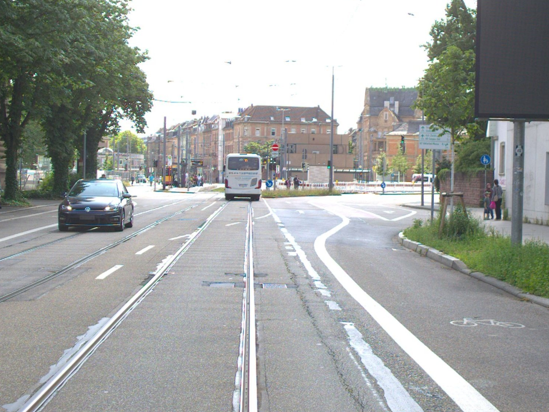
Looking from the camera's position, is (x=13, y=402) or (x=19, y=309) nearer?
(x=13, y=402)

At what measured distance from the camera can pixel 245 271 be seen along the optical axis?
68.7ft

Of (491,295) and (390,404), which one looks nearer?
(390,404)

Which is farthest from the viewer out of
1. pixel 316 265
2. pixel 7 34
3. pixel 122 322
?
pixel 7 34

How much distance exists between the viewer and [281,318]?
14139 mm

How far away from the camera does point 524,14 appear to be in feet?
80.7

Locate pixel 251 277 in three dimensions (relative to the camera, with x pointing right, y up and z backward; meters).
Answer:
(-0.36, -1.12, -19.99)

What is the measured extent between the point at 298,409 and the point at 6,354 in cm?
338

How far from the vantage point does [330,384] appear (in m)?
9.60

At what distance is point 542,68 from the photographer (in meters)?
24.6

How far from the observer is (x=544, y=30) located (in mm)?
24567

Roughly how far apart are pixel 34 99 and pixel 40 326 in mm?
47442

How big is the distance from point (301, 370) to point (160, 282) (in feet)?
28.1

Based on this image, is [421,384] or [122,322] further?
[122,322]

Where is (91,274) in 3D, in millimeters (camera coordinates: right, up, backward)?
(-2841, -1060, -19556)

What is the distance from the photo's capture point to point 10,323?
42.4 ft

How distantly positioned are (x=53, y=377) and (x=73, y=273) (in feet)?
32.8

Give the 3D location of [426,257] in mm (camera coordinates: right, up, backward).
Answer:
(3235, -1098, -26926)

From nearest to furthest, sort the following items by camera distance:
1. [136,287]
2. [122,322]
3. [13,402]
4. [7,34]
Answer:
1. [13,402]
2. [122,322]
3. [136,287]
4. [7,34]

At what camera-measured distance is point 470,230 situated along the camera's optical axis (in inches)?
1241

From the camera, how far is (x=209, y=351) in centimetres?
1113

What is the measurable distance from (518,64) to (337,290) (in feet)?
28.3

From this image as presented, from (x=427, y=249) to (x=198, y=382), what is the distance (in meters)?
20.8
